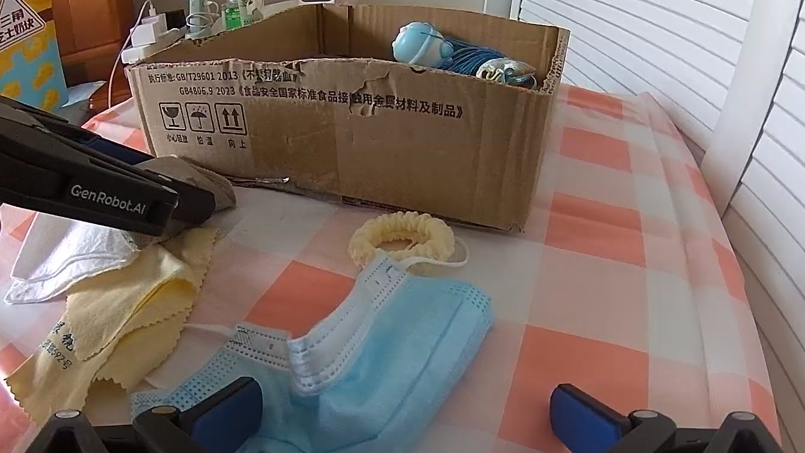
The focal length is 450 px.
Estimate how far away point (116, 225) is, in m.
0.133
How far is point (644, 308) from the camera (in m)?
0.192
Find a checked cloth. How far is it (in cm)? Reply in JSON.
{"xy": [603, 291], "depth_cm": 20.0}
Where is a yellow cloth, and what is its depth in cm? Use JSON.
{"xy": [117, 321], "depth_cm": 16.2}
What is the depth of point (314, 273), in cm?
20.0
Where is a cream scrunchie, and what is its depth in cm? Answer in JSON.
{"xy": [402, 240], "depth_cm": 21.4}
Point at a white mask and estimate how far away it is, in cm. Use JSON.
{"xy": [69, 255], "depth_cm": 18.3}
